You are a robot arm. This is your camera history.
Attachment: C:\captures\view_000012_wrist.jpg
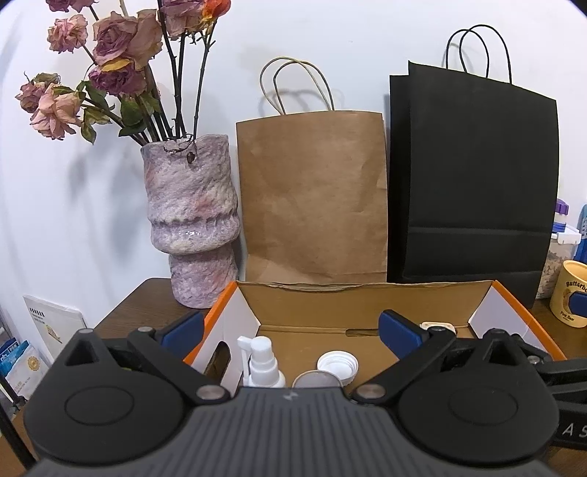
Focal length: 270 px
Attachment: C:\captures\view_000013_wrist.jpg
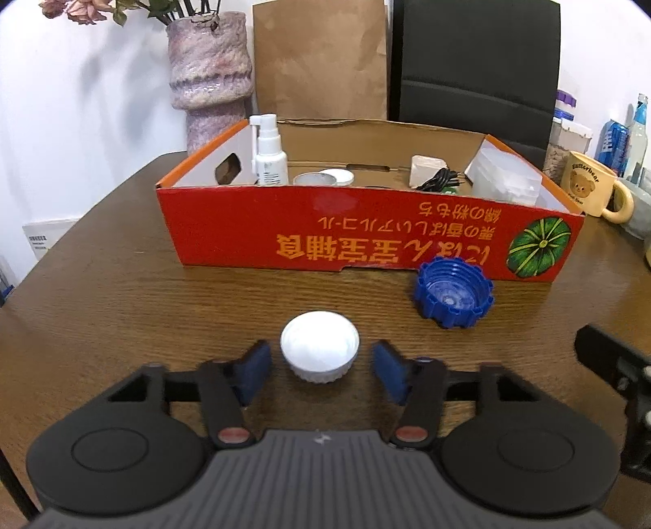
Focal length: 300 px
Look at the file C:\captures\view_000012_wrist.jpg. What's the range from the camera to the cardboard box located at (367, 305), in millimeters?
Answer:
310
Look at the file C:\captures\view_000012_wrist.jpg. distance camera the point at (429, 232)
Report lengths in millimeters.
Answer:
304
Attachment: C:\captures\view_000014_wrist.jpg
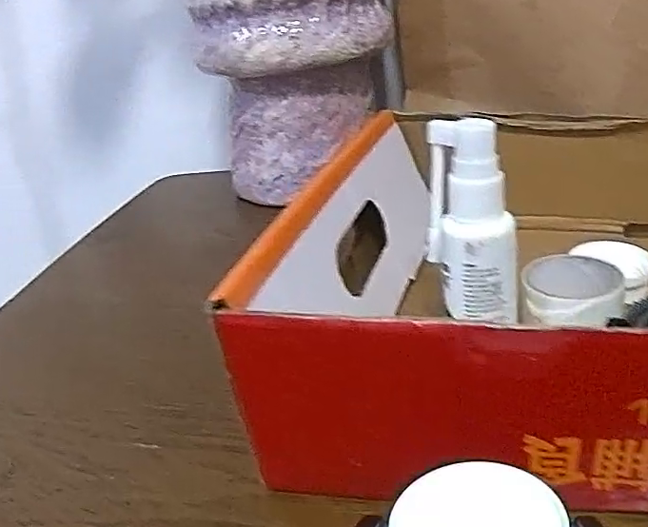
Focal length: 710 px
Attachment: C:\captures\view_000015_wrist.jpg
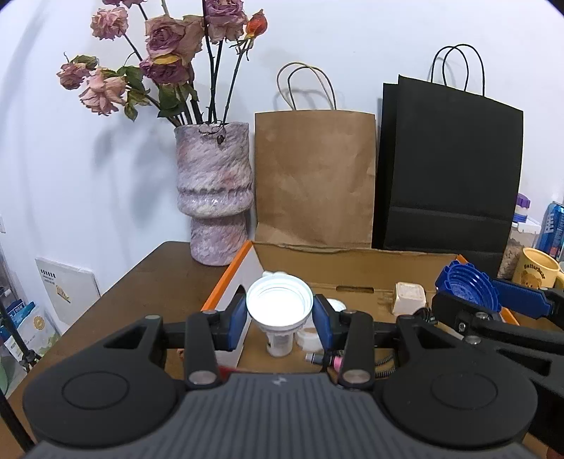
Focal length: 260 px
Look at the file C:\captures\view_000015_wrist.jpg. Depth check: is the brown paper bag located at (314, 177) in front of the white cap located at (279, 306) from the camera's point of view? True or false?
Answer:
false
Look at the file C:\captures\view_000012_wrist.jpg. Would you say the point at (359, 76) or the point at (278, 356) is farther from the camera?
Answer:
point at (359, 76)
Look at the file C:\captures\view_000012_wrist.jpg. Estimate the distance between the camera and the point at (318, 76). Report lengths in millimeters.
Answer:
355
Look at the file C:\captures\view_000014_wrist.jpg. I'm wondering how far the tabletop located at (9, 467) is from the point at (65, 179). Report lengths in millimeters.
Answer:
456
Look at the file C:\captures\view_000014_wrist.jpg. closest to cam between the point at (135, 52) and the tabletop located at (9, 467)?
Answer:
tabletop located at (9, 467)
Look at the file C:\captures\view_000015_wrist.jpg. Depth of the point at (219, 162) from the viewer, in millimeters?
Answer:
379
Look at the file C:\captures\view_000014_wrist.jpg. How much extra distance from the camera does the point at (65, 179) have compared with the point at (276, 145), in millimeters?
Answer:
210
